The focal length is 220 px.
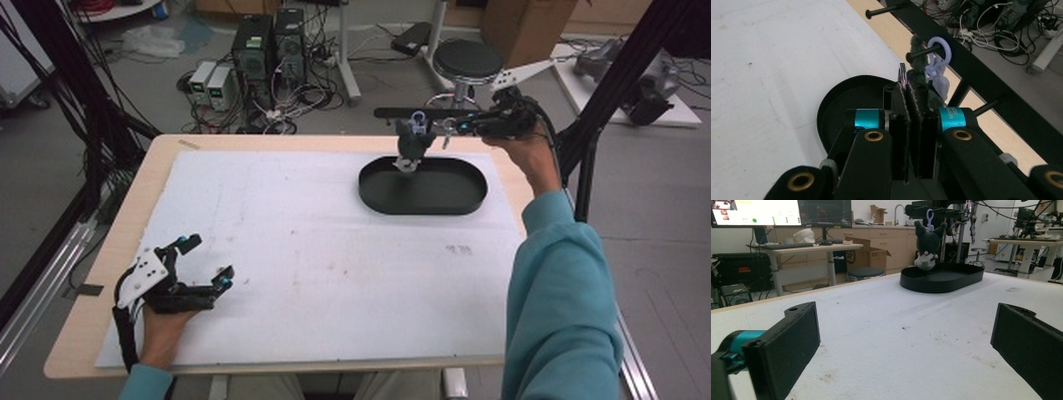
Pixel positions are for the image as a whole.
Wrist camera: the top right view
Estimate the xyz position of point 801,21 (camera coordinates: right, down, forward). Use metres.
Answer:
(-0.185, -0.169, 0.464)

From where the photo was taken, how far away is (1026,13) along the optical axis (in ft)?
4.703

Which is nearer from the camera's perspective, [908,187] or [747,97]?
[908,187]

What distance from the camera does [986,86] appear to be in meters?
0.175

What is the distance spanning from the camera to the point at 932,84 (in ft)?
0.761

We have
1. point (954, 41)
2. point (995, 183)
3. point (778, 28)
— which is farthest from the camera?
point (778, 28)

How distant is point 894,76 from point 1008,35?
58.30 inches

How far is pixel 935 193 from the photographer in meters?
0.302

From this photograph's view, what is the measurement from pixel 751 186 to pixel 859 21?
36.5 centimetres

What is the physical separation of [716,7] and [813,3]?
20.7cm

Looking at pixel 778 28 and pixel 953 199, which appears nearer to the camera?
pixel 953 199

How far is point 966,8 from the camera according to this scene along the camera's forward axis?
1.504 meters

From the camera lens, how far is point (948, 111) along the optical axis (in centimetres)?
8.5

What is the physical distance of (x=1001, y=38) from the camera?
1544 millimetres

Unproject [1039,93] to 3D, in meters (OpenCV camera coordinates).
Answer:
(0.901, -0.037, 1.317)

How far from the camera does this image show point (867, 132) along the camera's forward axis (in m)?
0.072

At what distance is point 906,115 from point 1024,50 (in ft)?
5.670
